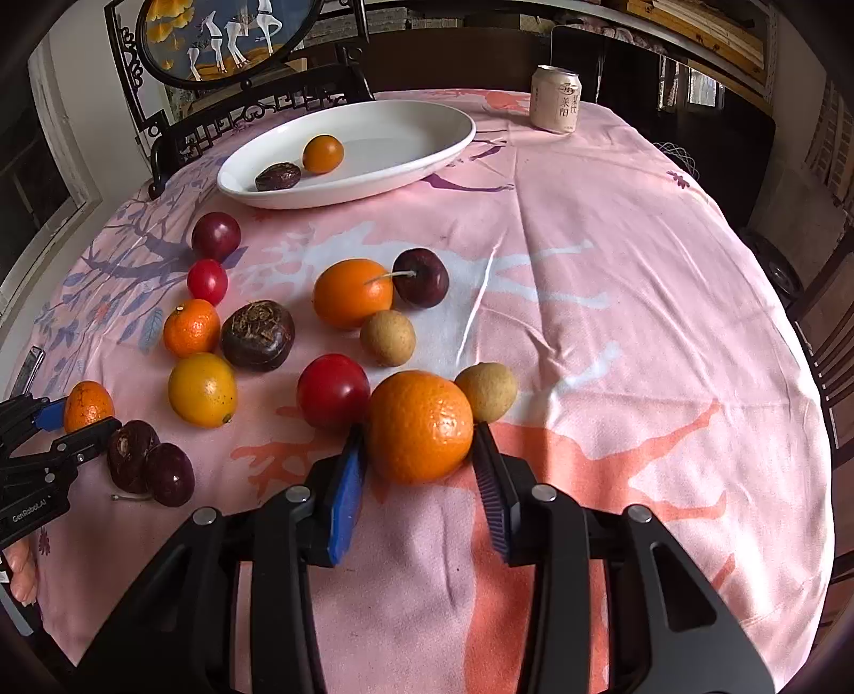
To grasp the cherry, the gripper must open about 2.7 cm.
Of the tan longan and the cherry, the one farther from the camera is the cherry.
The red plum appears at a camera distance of 12.0 cm.
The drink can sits 29.4 cm from the camera.
